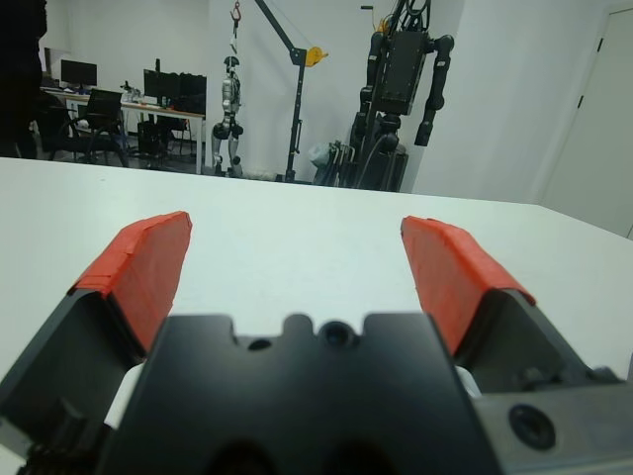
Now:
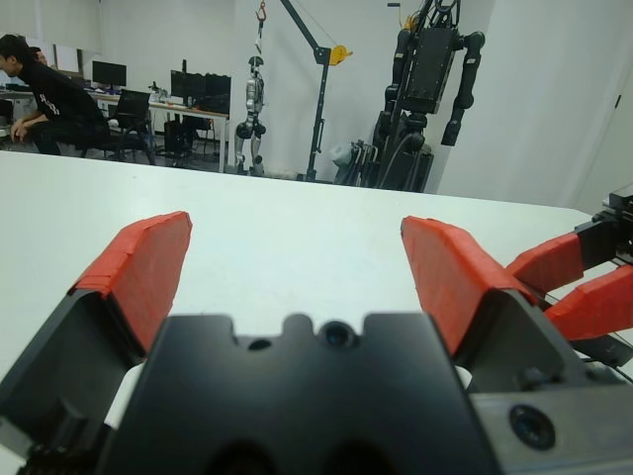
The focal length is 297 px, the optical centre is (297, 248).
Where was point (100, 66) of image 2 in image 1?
[69, 65]
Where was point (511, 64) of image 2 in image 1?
[480, 67]
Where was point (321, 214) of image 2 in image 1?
[302, 214]
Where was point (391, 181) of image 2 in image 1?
[367, 181]
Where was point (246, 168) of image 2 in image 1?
[224, 169]
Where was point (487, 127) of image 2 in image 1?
[457, 127]
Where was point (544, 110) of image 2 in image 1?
[511, 111]
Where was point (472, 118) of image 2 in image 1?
[443, 119]
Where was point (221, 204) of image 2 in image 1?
[200, 205]
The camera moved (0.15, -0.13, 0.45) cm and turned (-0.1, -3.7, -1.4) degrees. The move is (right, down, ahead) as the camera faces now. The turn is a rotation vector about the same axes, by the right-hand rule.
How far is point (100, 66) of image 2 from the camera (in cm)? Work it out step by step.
Same point in image 1: (69, 65)
Lens distortion: small
Without the rotation = (69, 65) rotated by (0.1, 3.7, 1.4) degrees = (102, 67)
Shift in x = 102 - 100 = 2 px, too small to triangulate
Depth ≈ 324.1 cm
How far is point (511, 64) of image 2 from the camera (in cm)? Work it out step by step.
Same point in image 1: (480, 67)
Lens distortion: small
Without the rotation = (480, 67) rotated by (0.1, 3.7, 1.4) degrees = (512, 63)
Shift in x = 512 - 511 = 1 px, too small to triangulate
Depth ≈ 190.9 cm
